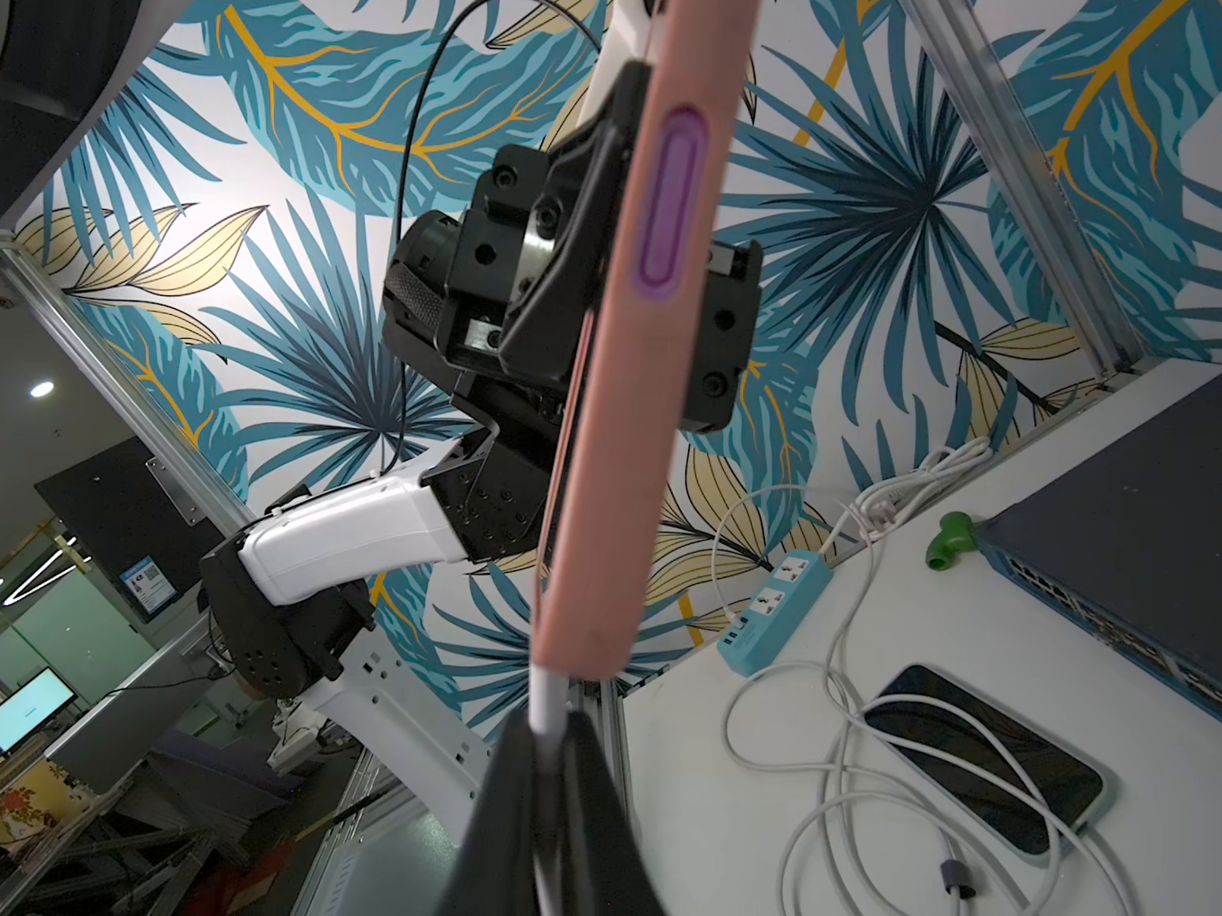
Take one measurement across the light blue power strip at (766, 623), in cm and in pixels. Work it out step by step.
Physical size ≈ 16.5 cm
Edges: (732, 669), (818, 554)
Size in pixels = sqrt((818 - 732)^2 + (669 - 554)^2) = 144 px
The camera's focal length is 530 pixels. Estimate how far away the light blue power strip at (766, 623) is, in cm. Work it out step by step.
Depth = focal length * physical size / size in pixels = 530 * 16.5 / 144 = 60.7 cm
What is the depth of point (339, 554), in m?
0.384
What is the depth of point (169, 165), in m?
0.649
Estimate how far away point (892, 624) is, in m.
0.533
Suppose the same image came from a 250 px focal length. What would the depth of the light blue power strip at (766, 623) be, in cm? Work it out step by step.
Depth = focal length * physical size / size in pixels = 250 * 16.5 / 144 = 28.6 cm
